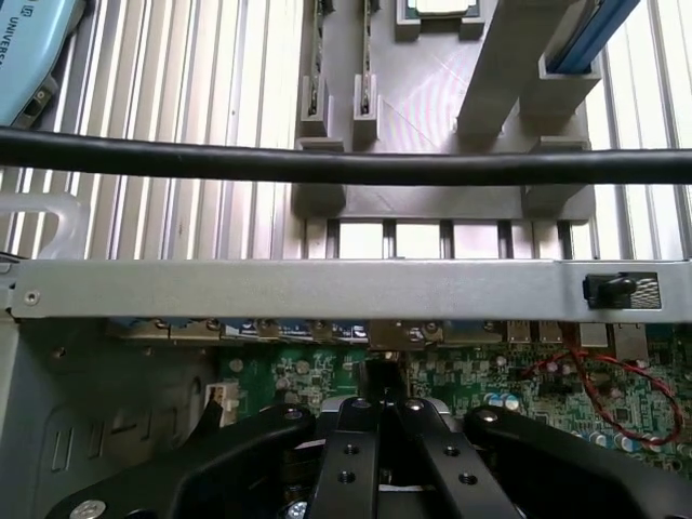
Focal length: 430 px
Input: Not the pixel distance, the real one: how far is the green motherboard at (610, 402) from the surface at (278, 450)? Use inches.
Output: 8.9 inches
Input: Not the pixel distance, the real one: how far is the surface at (567, 85) from the surface at (660, 245)? Use inches.
Output: 4.9 inches
Input: Not the pixel distance, the real one: how far is the surface at (58, 347) from the surface at (92, 193)? Use inches.
Output: 8.4 inches
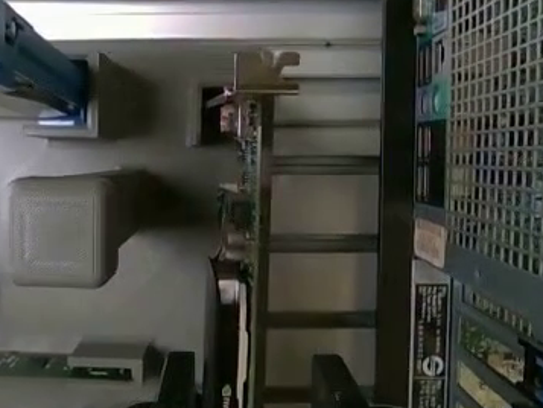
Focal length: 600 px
Input: Not the pixel distance, the real one: how far is the surface at (67, 229) from the gpu at (236, 338)? Use inches.
Output: 3.7 inches
Input: Not the pixel distance, the real one: how far is the surface at (384, 216) from the surface at (388, 218)? Use inches.
Output: 0.1 inches
Input: Not the pixel distance, the real one: how far is the surface at (245, 297) from the surface at (472, 279)? Use inches.
Output: 3.2 inches
